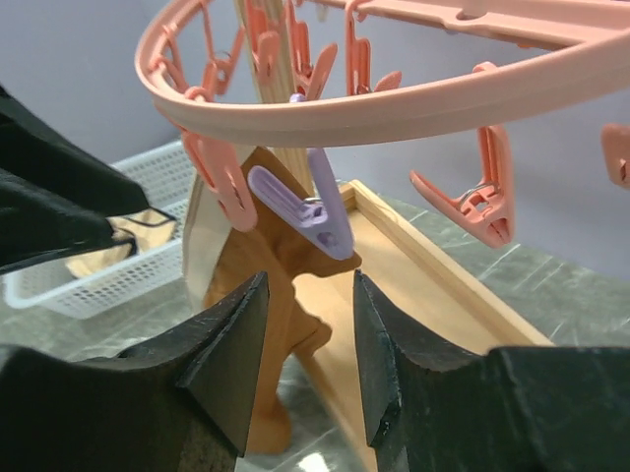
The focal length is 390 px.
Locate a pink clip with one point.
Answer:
(219,175)

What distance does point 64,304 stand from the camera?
0.520m

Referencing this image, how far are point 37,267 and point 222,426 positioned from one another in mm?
620

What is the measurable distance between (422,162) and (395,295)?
0.706 feet

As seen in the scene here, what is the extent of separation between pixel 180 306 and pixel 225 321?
0.521m

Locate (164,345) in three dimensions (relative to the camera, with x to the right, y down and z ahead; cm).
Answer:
(-3.3, 2.3, 8.0)

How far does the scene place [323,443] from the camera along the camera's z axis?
420 mm

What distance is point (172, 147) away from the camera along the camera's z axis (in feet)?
2.278

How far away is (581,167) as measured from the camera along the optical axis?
18.25 inches

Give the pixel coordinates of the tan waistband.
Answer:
(202,236)

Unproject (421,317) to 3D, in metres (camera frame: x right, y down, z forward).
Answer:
(0.130, 0.109, 0.506)

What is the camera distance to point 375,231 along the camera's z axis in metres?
0.623

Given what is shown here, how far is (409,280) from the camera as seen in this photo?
21.59 inches

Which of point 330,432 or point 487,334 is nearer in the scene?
point 330,432

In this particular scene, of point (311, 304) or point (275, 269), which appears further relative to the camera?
point (311, 304)

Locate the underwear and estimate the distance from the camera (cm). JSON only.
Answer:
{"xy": [280, 324], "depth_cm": 30.4}

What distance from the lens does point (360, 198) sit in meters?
0.633

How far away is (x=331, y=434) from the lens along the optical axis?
0.426m

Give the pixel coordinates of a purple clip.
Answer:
(307,208)

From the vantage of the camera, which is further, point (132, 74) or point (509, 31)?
point (132, 74)

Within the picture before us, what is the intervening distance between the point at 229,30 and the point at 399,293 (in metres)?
0.541
